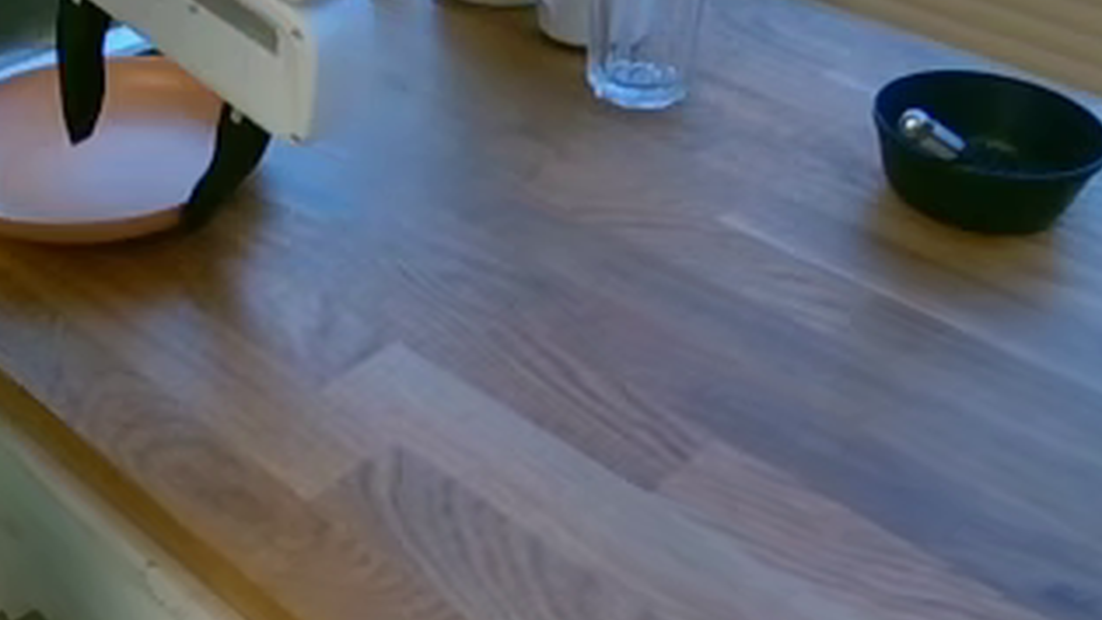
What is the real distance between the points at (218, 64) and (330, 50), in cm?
6.7
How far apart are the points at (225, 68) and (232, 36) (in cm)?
1.7
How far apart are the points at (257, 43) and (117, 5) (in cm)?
8.6
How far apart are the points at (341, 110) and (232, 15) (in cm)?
6.5
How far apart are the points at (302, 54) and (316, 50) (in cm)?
0.8
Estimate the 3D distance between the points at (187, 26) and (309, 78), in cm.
7.5
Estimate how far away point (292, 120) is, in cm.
61.9
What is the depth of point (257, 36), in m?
0.614
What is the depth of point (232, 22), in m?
0.618
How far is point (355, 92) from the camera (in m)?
0.627
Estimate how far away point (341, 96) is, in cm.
61.7
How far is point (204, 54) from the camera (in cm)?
63.6
